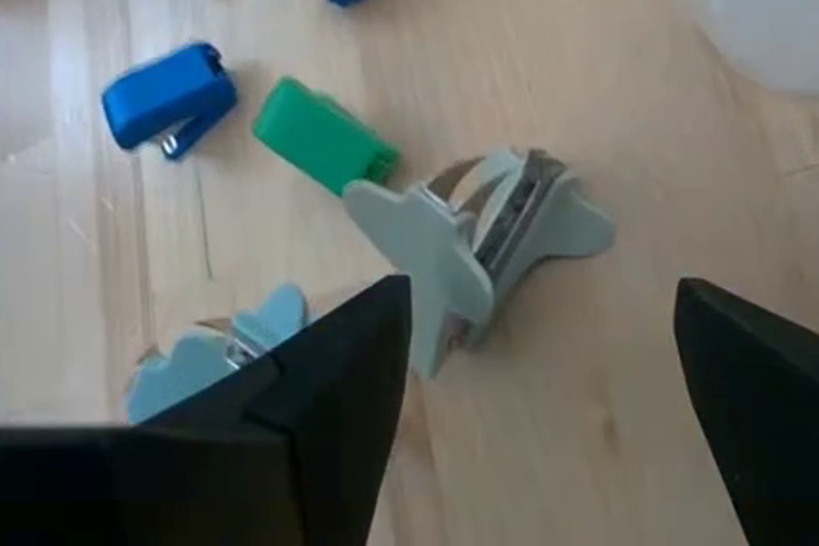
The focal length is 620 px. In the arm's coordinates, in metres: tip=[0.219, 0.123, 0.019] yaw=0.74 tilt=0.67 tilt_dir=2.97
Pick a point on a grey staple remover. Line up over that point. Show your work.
Grey staple remover: at (482, 237)
Going straight down, the gripper lands at: (607, 307)
Offset right in the image ≈ -0.024 m
Offset up in the image ≈ 0.015 m
Image right, in the arm's axes = (cos(yaw), sin(yaw)) = (cos(0.74), sin(0.74)) = (0.738, 0.674)
Image up, in the arm's axes = (-sin(yaw), cos(yaw)) = (-0.674, 0.738)
Move = offset right × image right + offset up × image up = -0.024 × (0.738, 0.674) + 0.015 × (-0.674, 0.738) = (-0.028, -0.005) m
Target = tip + move = (0.219, 0.123) + (-0.028, -0.005) = (0.191, 0.118) m
Length of the move = √((-0.028)² + (-0.005)²) = 0.028 m
Lined up already (within 0.02 m)? 0.028 ≥ 0.02, so no
